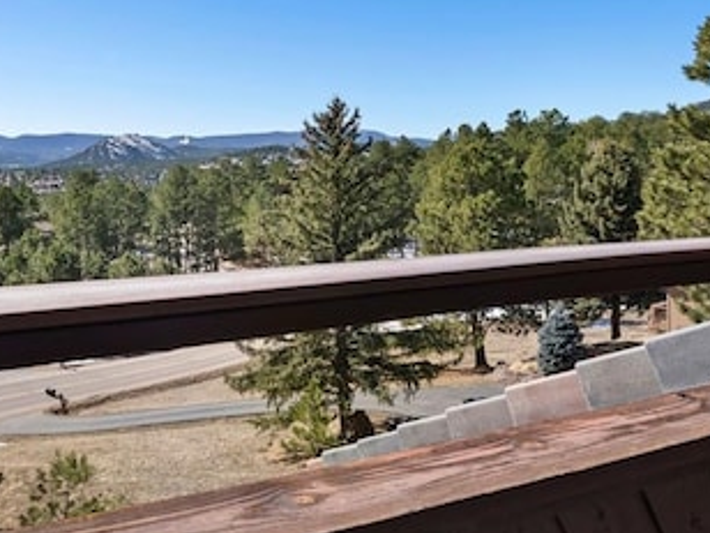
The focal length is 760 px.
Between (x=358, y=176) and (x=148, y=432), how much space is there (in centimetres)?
667

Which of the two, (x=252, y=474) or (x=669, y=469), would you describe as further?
(x=252, y=474)

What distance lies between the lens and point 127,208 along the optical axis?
138ft

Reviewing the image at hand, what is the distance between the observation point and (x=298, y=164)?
1436 centimetres

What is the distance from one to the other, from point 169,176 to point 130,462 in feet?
101

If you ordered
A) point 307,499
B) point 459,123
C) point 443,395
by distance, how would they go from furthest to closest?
point 459,123 > point 443,395 > point 307,499

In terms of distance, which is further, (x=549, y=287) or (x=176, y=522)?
(x=549, y=287)

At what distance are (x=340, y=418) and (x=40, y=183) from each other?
5181 centimetres

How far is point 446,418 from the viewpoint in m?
1.97

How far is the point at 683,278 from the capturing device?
44.5 inches

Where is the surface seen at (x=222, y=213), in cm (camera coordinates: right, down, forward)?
(-702, -279, 3953)

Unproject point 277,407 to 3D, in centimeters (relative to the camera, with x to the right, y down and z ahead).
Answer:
(-141, 245, 1367)

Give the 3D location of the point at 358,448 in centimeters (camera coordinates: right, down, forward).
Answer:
(0, 62, 275)

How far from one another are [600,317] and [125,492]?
50.0 feet

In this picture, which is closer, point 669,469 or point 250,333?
point 250,333

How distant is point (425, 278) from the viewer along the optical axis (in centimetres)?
84

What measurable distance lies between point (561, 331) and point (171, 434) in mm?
7712

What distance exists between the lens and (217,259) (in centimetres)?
3649

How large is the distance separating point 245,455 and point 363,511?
43.3ft

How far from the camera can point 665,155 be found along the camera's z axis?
36.6 ft

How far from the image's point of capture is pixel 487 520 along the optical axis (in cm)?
92

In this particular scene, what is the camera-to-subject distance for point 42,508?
790 centimetres

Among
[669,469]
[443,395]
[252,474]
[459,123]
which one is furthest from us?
[459,123]
